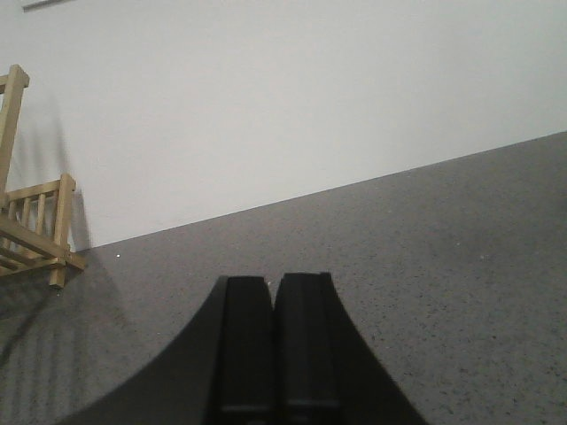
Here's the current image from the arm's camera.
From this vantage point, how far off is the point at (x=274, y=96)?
25.6 inches

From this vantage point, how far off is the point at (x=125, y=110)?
25.4 inches

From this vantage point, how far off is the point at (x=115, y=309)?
18.2 inches

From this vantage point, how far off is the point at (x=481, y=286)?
13.8 inches

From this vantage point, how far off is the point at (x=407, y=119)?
26.3 inches

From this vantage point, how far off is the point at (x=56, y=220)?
23.4 inches

